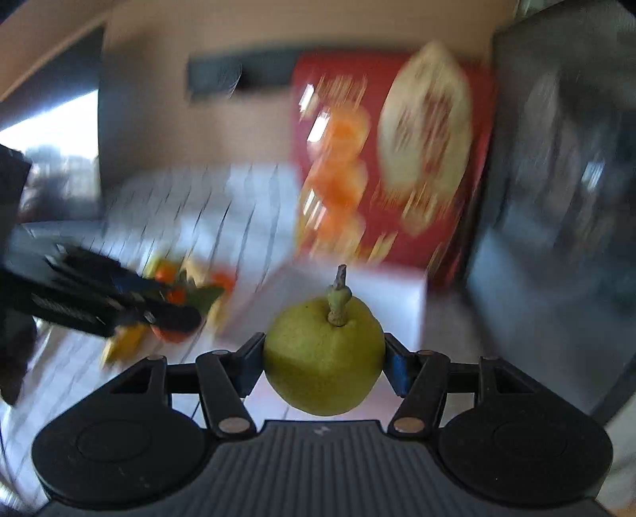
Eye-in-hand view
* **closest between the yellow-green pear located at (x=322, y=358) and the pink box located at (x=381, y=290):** the yellow-green pear
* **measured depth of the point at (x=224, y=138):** 48.0cm
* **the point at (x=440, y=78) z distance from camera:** 30.4cm
